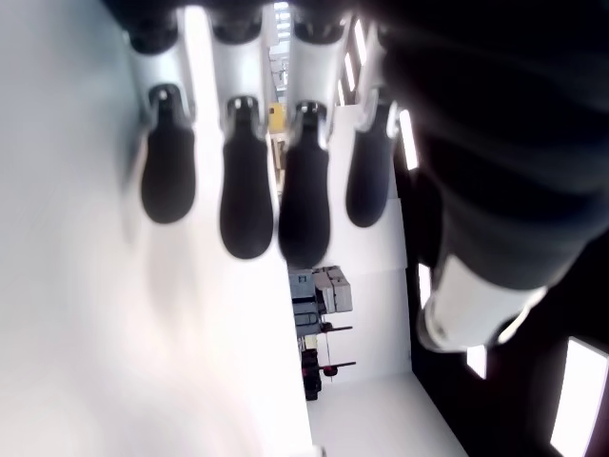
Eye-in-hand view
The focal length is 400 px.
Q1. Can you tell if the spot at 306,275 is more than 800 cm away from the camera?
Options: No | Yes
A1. No

